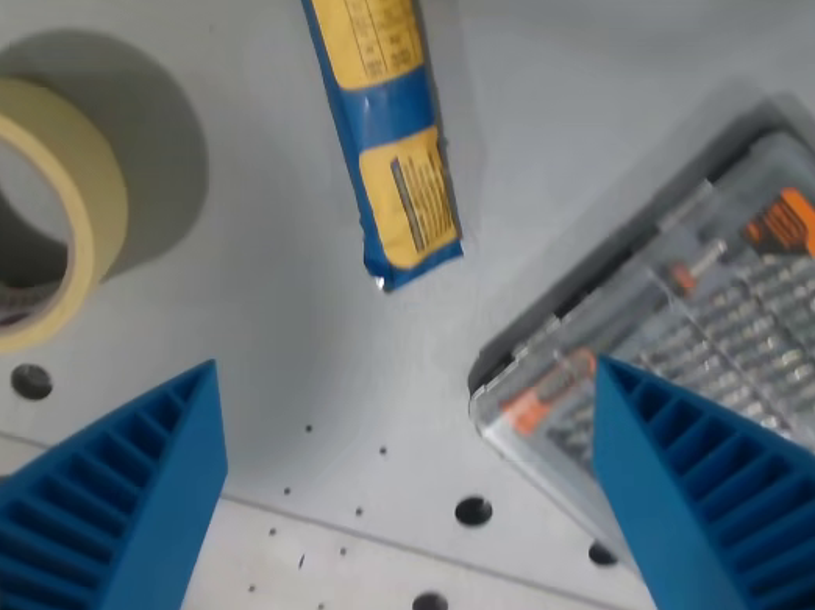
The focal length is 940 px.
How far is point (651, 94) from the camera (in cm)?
37.0
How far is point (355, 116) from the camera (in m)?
0.35
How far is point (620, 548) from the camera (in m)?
0.44
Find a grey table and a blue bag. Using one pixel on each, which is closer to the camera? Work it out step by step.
Grey table: pixel (378, 501), depth ≈ 45.2 cm
Blue bag: pixel (387, 133), depth ≈ 34.8 cm
Comparison: 34.8 < 45.2
Answer: blue bag
